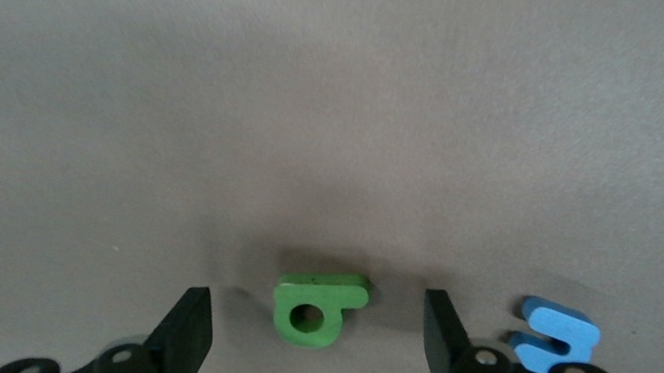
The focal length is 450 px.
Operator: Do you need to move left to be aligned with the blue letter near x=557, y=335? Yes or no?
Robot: no
